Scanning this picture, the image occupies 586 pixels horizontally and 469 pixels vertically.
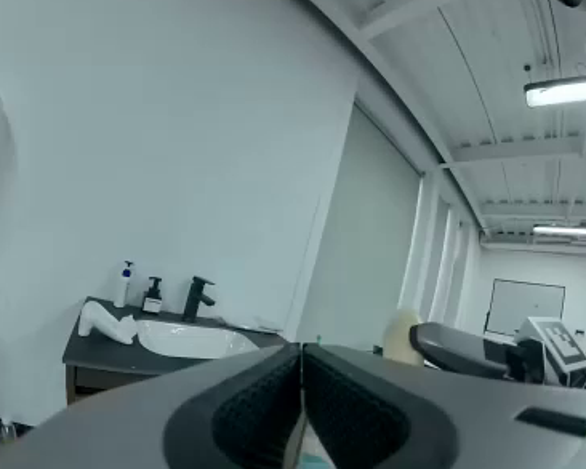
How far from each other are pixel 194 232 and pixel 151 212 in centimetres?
19.5

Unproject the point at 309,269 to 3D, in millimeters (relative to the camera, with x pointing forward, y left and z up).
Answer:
(1374, -96, -203)

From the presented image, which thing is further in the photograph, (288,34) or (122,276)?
(288,34)

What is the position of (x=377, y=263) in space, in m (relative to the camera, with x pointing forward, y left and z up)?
(2.064, -0.742, -0.258)

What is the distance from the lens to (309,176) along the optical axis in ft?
4.428

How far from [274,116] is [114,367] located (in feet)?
4.029

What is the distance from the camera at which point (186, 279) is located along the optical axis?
96.6 centimetres

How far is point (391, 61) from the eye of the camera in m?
1.646

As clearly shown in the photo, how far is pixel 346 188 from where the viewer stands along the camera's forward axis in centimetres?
177.4

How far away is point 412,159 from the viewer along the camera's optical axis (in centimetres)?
243.6

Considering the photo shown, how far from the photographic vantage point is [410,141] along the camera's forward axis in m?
2.197

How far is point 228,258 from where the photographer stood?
42.42 inches

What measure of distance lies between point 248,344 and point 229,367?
36.30 inches

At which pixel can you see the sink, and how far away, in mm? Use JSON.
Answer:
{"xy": [184, 340], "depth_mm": 826}

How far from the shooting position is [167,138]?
2.918 ft

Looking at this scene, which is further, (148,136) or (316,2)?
(316,2)

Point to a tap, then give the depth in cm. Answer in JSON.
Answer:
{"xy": [199, 295], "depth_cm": 92.6}

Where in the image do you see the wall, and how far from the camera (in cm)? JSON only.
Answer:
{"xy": [103, 111], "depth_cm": 72.9}

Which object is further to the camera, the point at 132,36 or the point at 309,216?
the point at 309,216

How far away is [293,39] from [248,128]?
73.6 cm
